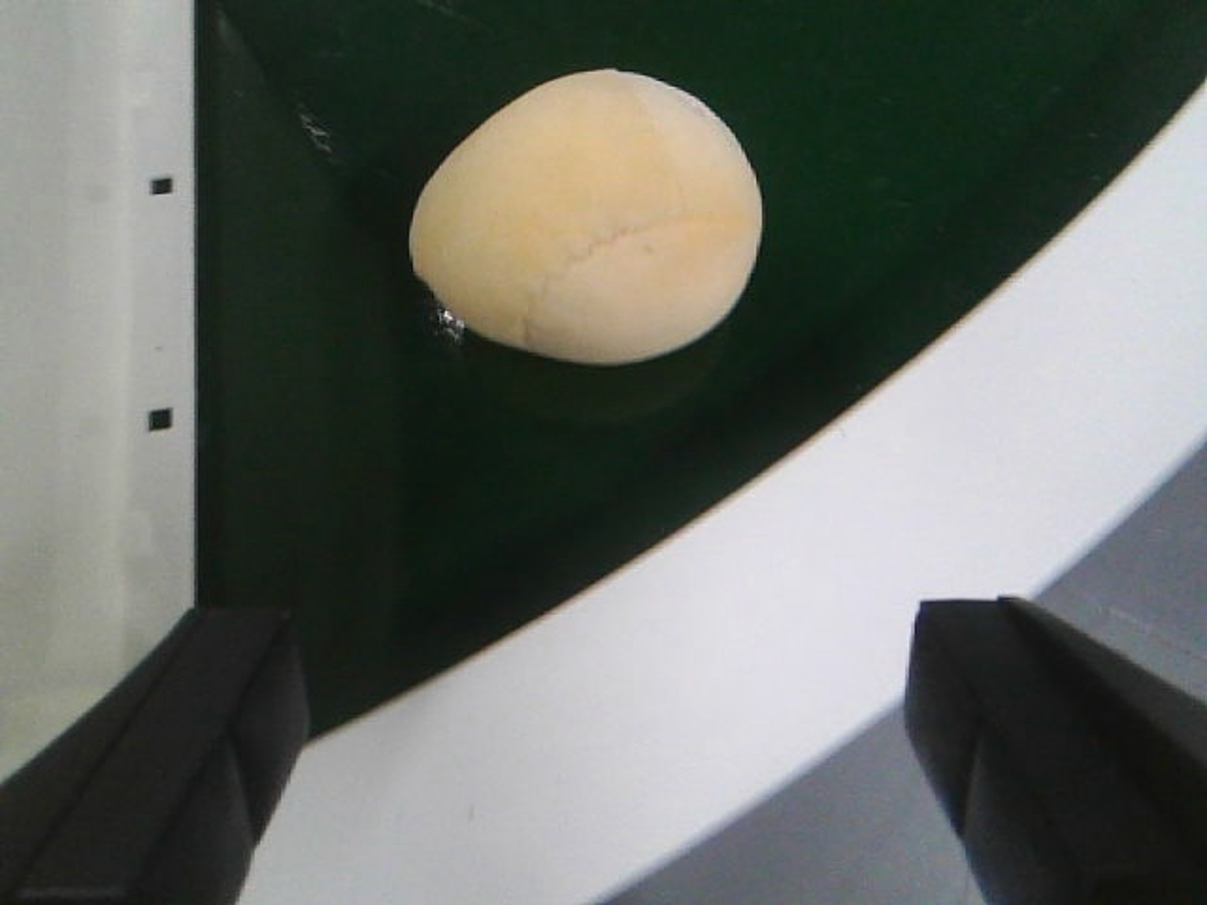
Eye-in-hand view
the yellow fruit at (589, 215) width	9.1 cm
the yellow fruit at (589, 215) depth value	22.2 cm
